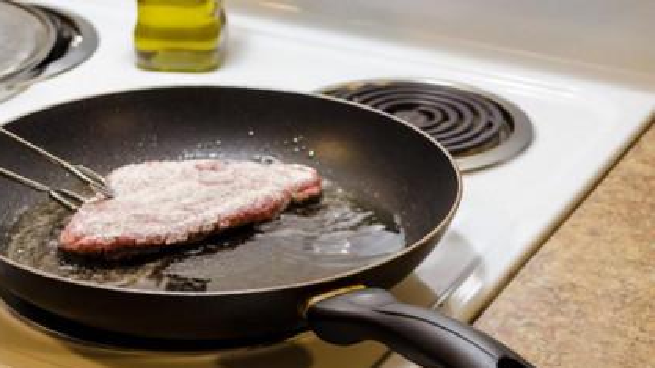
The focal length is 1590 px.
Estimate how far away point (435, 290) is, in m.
0.968
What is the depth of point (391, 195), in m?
1.071
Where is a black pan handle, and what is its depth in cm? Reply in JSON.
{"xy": [448, 354], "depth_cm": 78.2}
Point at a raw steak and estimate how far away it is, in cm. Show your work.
Location: (182, 205)
Edges: (63, 230), (318, 176)
Apparent size = √((318 − 63)² + (230 − 176)²) = 261 px
Physical size ≈ 16.6 cm
Distance from the camera = focal length × physical size / apparent size = 1590 × 16.6 / 261 = 101.1 cm
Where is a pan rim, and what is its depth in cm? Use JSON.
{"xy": [212, 293], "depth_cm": 85.0}
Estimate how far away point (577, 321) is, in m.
0.931
